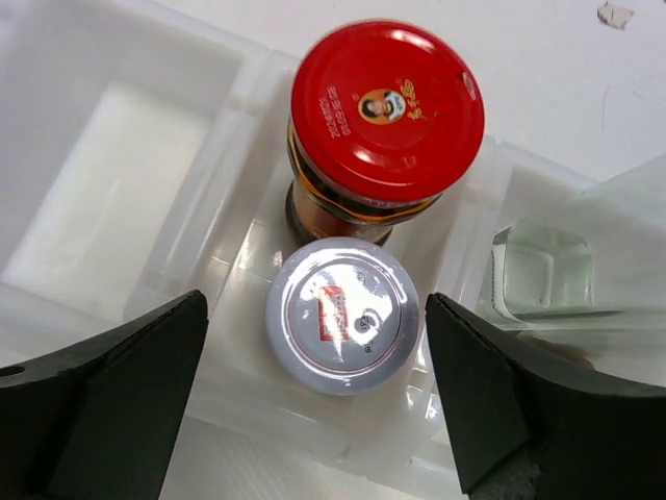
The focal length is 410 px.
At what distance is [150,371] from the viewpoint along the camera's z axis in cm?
10.3

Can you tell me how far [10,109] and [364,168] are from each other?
0.615ft

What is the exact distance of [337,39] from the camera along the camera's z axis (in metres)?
0.135

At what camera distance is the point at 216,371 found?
237mm

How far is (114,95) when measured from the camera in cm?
25.9

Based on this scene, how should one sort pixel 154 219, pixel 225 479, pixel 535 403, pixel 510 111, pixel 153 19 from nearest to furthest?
pixel 535 403, pixel 153 19, pixel 225 479, pixel 154 219, pixel 510 111

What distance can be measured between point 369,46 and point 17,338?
0.204 m

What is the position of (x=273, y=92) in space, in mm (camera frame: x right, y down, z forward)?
(-29, -78, 193)

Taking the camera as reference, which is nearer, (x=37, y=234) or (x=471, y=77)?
(x=471, y=77)

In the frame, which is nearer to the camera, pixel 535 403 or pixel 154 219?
pixel 535 403

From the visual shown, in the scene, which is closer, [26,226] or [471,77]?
[471,77]

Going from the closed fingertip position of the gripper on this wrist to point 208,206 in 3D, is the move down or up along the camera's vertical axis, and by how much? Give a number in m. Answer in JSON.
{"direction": "up", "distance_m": 0.038}

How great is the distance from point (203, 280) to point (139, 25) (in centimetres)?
12.8

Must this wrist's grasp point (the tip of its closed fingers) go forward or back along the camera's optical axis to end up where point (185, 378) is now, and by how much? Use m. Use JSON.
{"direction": "back", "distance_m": 0.021}

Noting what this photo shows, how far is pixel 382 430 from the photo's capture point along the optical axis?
0.184 m

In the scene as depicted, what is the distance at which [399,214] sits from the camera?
5.72 inches

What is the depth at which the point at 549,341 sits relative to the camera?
220 mm

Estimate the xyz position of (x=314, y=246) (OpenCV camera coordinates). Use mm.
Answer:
(-7, -4, 162)

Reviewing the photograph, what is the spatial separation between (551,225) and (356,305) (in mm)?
137

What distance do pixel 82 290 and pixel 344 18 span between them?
256 mm

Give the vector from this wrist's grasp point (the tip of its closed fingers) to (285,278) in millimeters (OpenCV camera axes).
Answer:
(-12, -8, 9)

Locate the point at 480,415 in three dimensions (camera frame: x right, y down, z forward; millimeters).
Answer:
(35, 38, 97)

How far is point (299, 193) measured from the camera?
0.182 metres

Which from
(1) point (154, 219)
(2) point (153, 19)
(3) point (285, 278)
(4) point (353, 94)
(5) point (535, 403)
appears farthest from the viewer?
(1) point (154, 219)

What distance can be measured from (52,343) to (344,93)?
177mm

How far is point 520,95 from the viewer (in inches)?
11.94

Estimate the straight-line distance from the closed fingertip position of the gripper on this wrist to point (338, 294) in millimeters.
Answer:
12
